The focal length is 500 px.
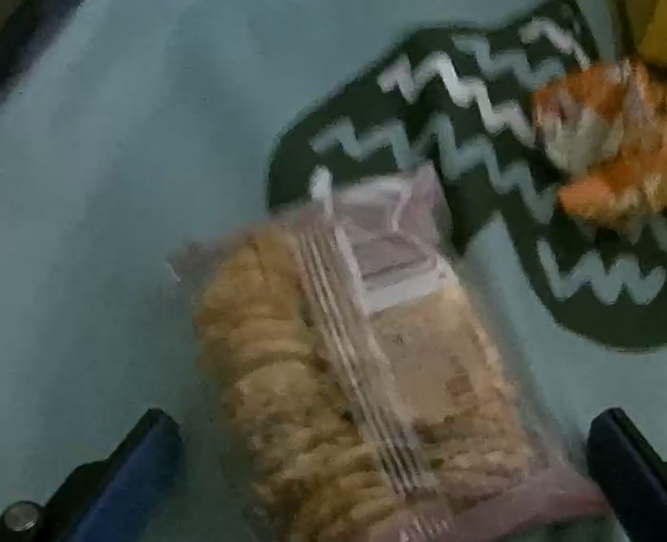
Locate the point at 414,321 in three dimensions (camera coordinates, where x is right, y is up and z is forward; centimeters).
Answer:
(1.6, -1.0, 9.8)

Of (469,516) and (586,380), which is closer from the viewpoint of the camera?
(469,516)

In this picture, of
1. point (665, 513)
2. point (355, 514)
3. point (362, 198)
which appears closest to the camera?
point (665, 513)

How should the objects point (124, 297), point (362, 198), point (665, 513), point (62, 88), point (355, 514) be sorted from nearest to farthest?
point (665, 513)
point (355, 514)
point (362, 198)
point (124, 297)
point (62, 88)

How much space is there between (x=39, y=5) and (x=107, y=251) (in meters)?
0.111

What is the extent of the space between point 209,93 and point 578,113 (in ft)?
0.424

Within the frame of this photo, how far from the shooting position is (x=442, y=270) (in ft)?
0.346

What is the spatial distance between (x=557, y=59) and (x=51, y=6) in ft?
0.663

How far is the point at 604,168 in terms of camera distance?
0.120 metres

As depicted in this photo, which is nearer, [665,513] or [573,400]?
[665,513]

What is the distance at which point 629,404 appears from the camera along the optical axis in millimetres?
111

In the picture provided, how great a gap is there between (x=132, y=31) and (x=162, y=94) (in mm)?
39

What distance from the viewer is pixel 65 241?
5.93 inches

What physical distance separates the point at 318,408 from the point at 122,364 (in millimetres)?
71

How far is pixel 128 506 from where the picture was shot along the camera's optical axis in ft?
0.286

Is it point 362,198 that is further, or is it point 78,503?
point 362,198

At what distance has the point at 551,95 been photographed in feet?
0.460

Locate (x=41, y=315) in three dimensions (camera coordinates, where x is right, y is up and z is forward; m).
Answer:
(-0.093, -0.014, 0.140)

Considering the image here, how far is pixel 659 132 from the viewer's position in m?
0.113

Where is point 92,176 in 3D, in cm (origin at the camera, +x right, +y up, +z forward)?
(-8.6, 3.3, 16.2)

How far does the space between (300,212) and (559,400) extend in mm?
79

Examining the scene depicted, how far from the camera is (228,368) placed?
102mm

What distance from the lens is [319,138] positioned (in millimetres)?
160
